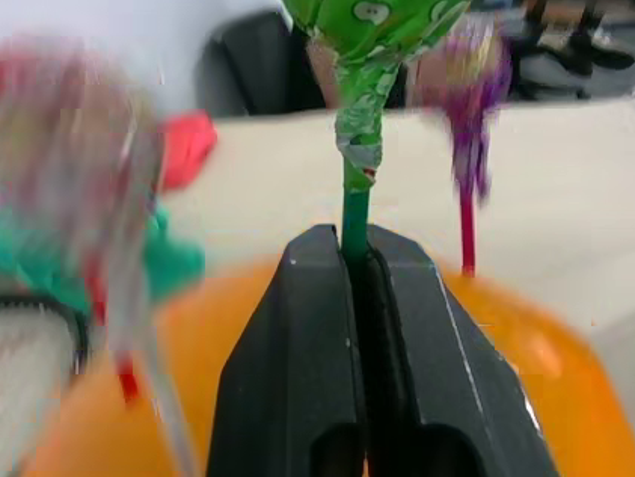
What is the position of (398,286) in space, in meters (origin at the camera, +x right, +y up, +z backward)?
(0.010, -0.006, -0.074)

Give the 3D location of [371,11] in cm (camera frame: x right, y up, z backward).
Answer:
(0.8, 3.5, -9.1)

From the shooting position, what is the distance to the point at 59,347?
0.482 m

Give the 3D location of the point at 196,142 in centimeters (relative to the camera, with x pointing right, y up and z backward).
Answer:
(-15.7, 12.5, -76.9)

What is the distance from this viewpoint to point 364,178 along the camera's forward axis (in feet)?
0.310

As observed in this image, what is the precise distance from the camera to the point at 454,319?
7.1 cm

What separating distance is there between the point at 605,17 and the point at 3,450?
45.0 cm

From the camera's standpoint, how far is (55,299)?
539mm

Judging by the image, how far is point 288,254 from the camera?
0.083 metres

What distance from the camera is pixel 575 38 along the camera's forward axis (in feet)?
1.045

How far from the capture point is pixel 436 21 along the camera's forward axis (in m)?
0.094

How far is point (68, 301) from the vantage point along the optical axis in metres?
0.529

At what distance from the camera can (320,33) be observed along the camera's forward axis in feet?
0.310
